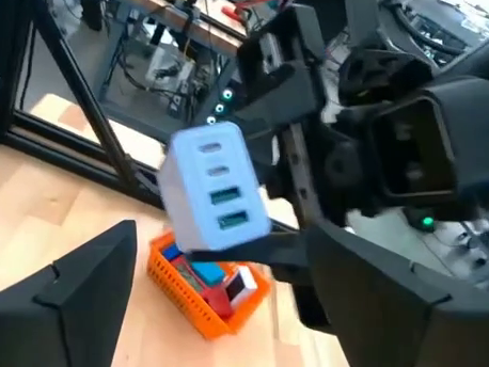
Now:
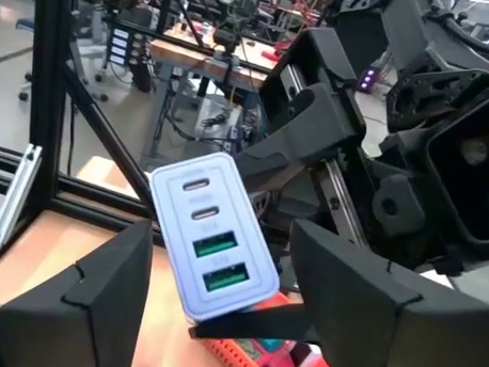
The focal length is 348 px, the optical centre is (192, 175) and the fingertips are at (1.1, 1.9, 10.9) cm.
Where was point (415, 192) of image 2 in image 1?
[359, 157]
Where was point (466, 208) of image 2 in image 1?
[389, 172]
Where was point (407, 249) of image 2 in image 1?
[345, 198]
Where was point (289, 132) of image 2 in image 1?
[271, 100]
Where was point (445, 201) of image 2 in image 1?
[377, 165]
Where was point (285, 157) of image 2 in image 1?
[266, 122]
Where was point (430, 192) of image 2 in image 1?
[368, 158]
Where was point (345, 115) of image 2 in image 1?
[314, 88]
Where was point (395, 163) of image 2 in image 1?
[345, 132]
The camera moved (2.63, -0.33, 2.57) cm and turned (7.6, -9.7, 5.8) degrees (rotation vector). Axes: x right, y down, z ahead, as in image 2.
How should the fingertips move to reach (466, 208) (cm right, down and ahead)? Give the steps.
In image 1: (389, 172)
Lens distortion: small
Corrected for the turn = (389, 172) rotated by (-7.6, 9.7, -5.8) degrees = (478, 195)
Shift in y = 195 − 208 = -13 px
Pixels from centre = 195 − 175 = 20 px
Depth = (focal length × move down − pixels from centre × move ahead) ÷ shift = (348 × (-0.33) − 20 × 2.57) ÷ (-13) = (-114.84 − 51.4) ÷ (-13) = -166.24 ÷ (-13) = 12.8 cm
Right of the camera = (x − centre x) × depth ÷ focal length = (466 − 192) × 12.8 ÷ 348 = 10.1 cm
Down from the camera = (y − centre y) × depth ÷ focal length = (208 − 175) × 12.8 ÷ 348 = 1.2 cm
From the fingertips = (right, down, depth) − fingertips = (10.1, 1.2, 12.8) − (1.1, 1.9, 10.9) = (9.0, -0.7, 1.9) cm
Would the fingertips close on that exact spot? no
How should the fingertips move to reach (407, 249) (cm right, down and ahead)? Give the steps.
In image 1: (345, 198)
Lens distortion: small
Corrected for the turn = (345, 198) rotated by (-7.6, 9.7, -5.8) degrees = (429, 229)
Shift in x = 429 − 407 = 22 px
Pixels from centre = 429 − 192 = 237 px
Depth = (focal length × move right − pixels from centre × move ahead) ÷ shift = (348 × 2.63 − 237 × 2.57) ÷ 22 = (915.24 − 609.09) ÷ 22 = 306.15 ÷ 22 = 13.9 cm
Right of the camera = (x − centre x) × depth ÷ focal length = (407 − 192) × 13.9 ÷ 348 = 8.6 cm
Down from the camera = (y − centre y) × depth ÷ focal length = (249 − 175) × 13.9 ÷ 348 = 3.0 cm
From the fingertips = (right, down, depth) − fingertips = (8.6, 3.0, 13.9) − (1.1, 1.9, 10.9) = (7.5, 1.1, 3.0) cm
Would the fingertips close on that exact spot? no
